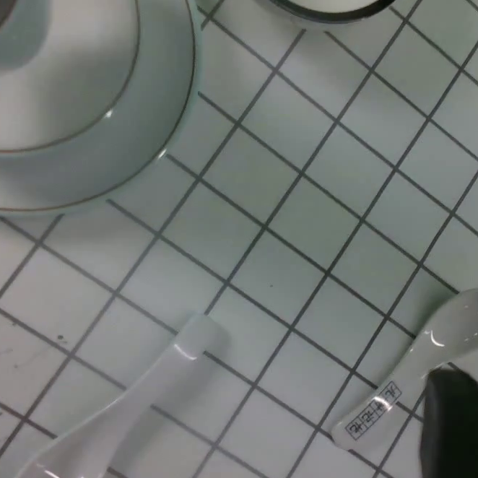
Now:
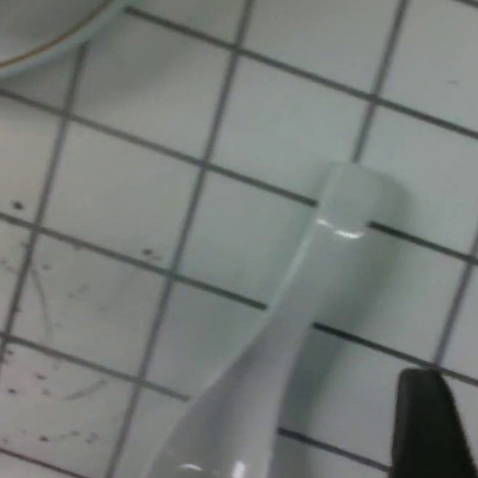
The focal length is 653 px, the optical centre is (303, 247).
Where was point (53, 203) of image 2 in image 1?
[8, 292]
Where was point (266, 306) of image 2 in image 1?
[125, 388]
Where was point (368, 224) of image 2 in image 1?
[203, 352]
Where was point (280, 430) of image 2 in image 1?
[109, 469]
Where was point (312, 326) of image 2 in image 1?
[150, 407]
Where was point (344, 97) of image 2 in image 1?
[211, 277]
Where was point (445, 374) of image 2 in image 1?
[218, 450]
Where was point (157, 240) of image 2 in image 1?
[69, 331]
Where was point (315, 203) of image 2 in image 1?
[176, 333]
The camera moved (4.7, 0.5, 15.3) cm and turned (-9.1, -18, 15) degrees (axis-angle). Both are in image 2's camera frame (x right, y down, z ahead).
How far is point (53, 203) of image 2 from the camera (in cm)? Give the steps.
Same point in image 1: (8, 292)
Lens distortion: small
With the camera's turn undone = (8, 292) rotated by (9.1, 18, -15) degrees = (236, 232)
Parallax in x = 236 - 53 = 183 px
Pixels from centre = 236 - 303 = -67 px
Depth = (focal length × move right - pixels from centre × move ahead) / parallax = (653 × 4.7 - (-67) × 15.3) / 183 = (3069.1 - (-1025.1)) / 183 = 4094.2 / 183 = 22.4 cm
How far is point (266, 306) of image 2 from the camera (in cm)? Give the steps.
Same point in image 1: (125, 388)
Lens distortion: small
With the camera's turn undone = (125, 388) rotated by (9.1, 18, -15) degrees = (361, 293)
Parallax in x = 361 - 266 = 95 px
Pixels from centre = 361 - 303 = 58 px
Depth = (focal length × move right - pixels from centre × move ahead) / parallax = (653 × 4.7 - 58 × 15.3) / 95 = (3069.1 - 887.4) / 95 = 2181.7 / 95 = 23.0 cm
